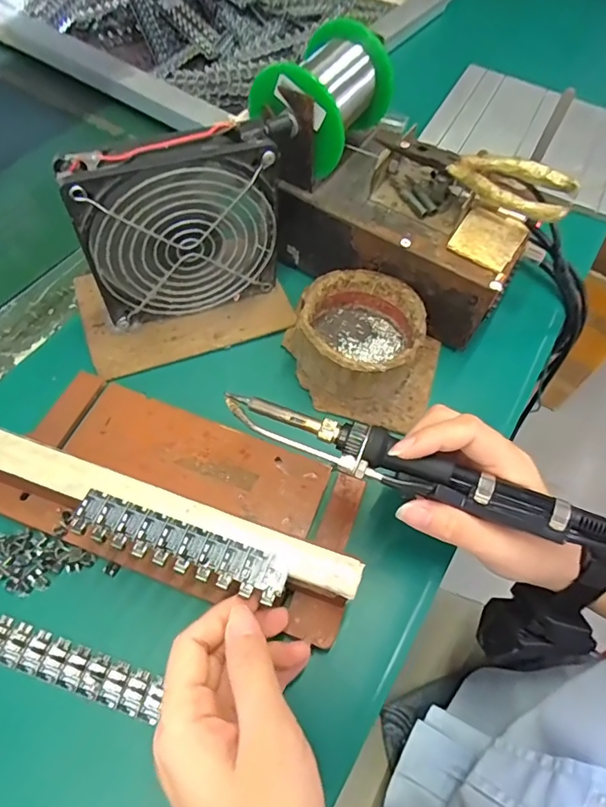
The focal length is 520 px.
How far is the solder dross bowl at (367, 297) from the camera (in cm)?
35.6
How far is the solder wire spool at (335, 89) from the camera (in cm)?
34.1
